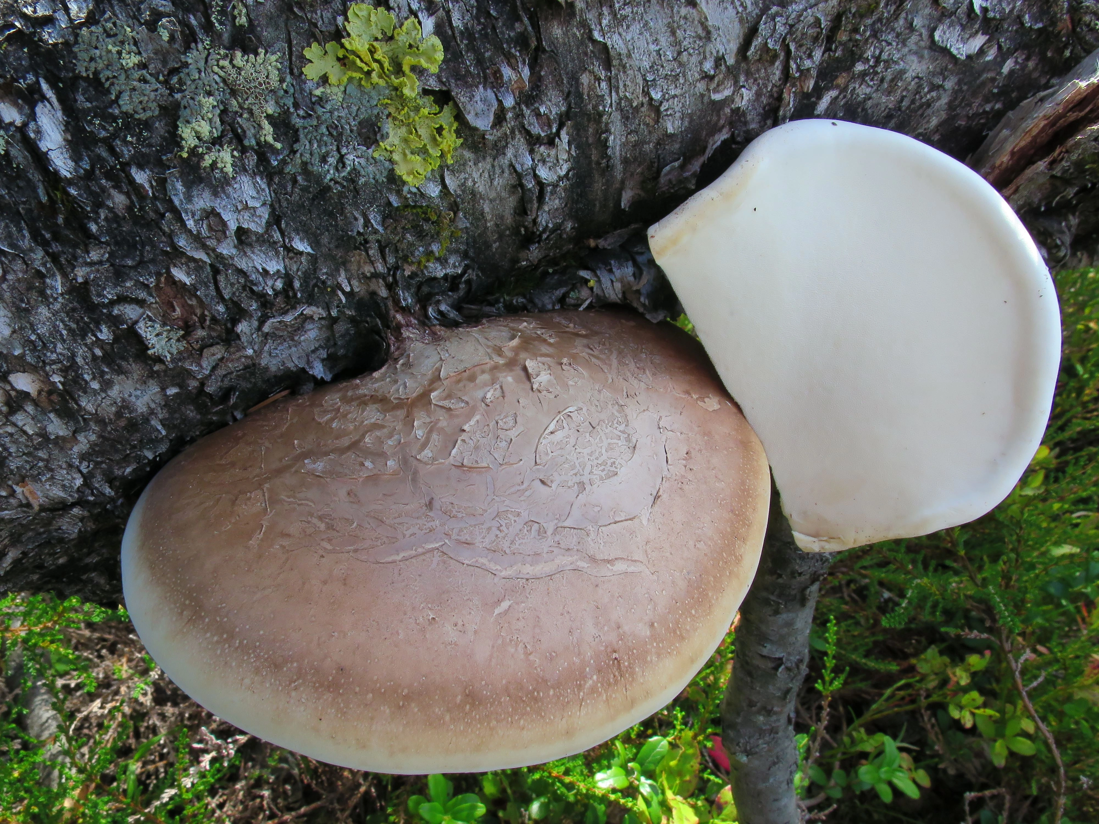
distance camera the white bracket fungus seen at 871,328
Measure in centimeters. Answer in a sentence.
By my estimate, the white bracket fungus seen at 871,328 is 19.1 centimeters from the camera.

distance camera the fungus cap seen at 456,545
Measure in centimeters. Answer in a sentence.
By my estimate, the fungus cap seen at 456,545 is 17.5 centimeters from the camera.

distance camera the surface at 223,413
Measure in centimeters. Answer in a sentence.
By my estimate, the surface at 223,413 is 21.4 centimeters from the camera.

